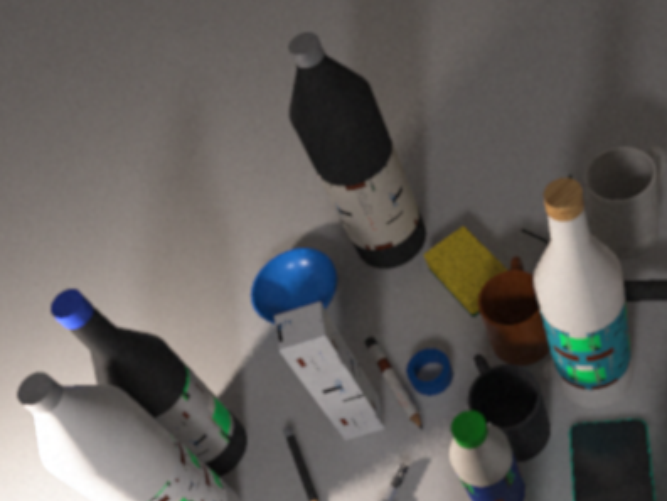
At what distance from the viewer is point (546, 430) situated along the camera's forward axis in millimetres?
904

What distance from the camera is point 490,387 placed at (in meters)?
0.92

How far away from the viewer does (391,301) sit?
3.541ft

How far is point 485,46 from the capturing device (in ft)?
4.17

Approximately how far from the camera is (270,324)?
1.11 m

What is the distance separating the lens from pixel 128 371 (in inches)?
33.90

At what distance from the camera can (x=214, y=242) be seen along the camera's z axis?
1.22 meters

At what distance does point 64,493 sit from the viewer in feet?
3.50
